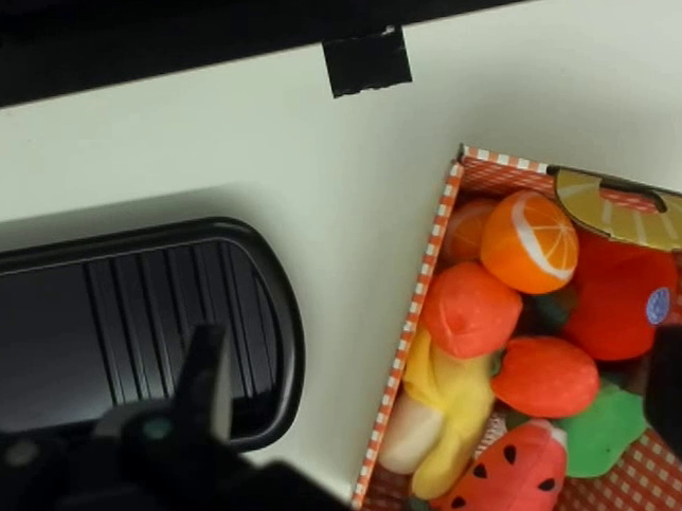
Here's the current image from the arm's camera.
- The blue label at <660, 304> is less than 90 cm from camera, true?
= yes
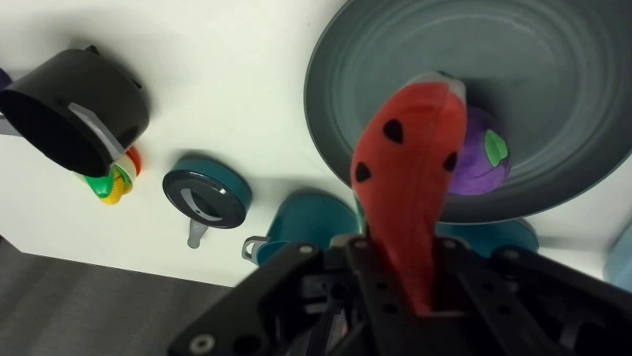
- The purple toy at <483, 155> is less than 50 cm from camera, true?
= yes
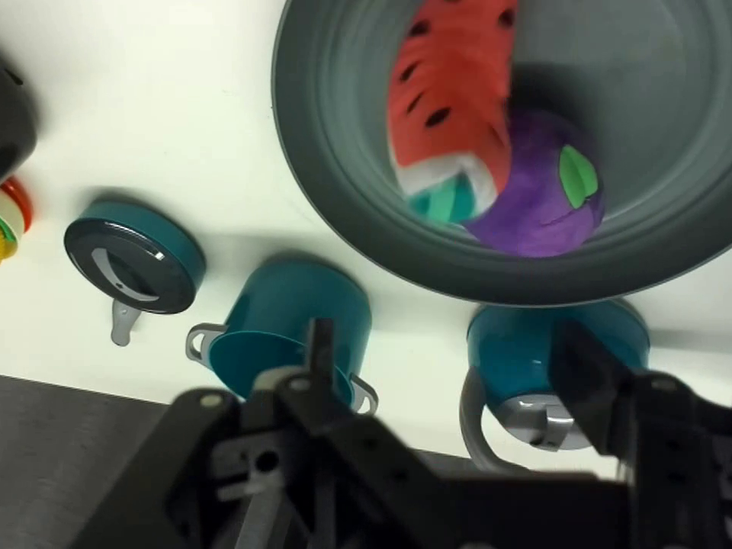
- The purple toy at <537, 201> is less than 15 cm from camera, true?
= no
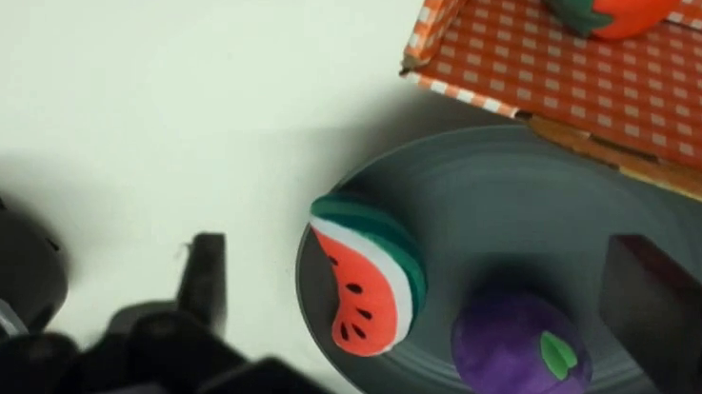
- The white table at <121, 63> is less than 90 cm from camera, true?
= yes
